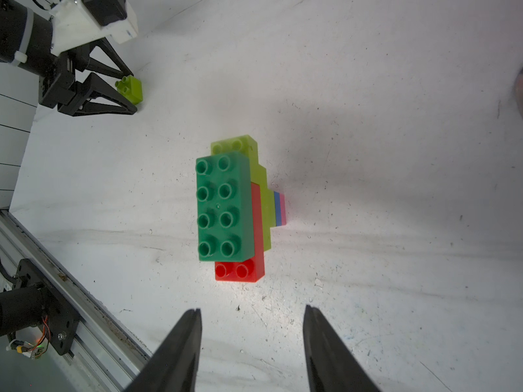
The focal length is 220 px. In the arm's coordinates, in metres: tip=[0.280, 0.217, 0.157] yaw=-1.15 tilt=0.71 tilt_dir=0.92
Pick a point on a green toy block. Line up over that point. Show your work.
Green toy block: at (224, 206)
Going straight down, the gripper lands at: (305, 268)
Gap right in the image ≈ -0.030 m
Gap up in the image ≈ 0.050 m
Image right, in the arm's axes = (cos(yaw), sin(yaw)) = (cos(-1.15), sin(-1.15)) = (0.408, -0.913)
Image up, in the arm's axes = (-sin(yaw), cos(yaw)) = (0.913, 0.408)
Move = gap right · image right + gap up · image up = -0.030 · (0.408, -0.913) + 0.050 · (0.913, 0.408) = (0.033, 0.048) m
New position = tip + move = (0.280, 0.217) + (0.033, 0.048) = (0.313, 0.265) m
Length of the move = √(0.033² + 0.048²) = 0.058 m
Lined up to begin with (within 0.02 m)? 0.058 ≥ 0.02, so no
